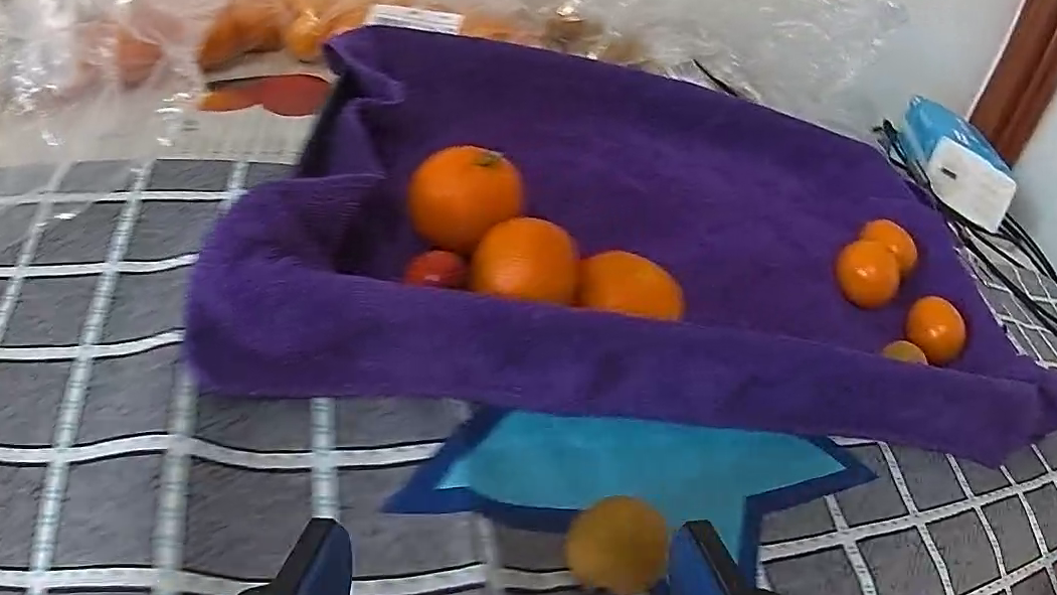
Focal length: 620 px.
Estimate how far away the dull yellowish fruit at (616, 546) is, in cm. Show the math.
Actual size ≈ 2.5 cm
Edges: (608, 591), (627, 496)
Size in the image = sqrt((627 - 608)^2 + (591 - 496)^2) = 97 px
Distance from the camera = focal length * actual size / size in the image = 620 * 2.5 / 97 = 16.0 cm
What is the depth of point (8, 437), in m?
0.141
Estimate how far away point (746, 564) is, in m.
0.173
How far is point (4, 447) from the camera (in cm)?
13.9
